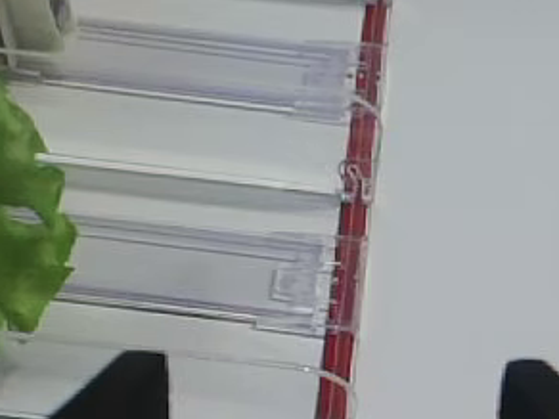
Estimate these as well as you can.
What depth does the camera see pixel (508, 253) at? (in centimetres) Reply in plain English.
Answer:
From the viewpoint of this photo, pixel (508, 253) is 34.5 cm away.
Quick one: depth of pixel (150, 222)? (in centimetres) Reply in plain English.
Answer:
In camera coordinates, pixel (150, 222) has a depth of 35.2 cm.
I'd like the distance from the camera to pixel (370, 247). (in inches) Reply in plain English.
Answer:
The camera sees pixel (370, 247) at a depth of 13.6 in.
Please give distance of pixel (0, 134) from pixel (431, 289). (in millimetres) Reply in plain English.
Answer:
Pixel (0, 134) and pixel (431, 289) sit about 157 mm from each other.
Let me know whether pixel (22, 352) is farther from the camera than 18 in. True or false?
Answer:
false
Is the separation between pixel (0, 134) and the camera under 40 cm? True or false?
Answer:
true
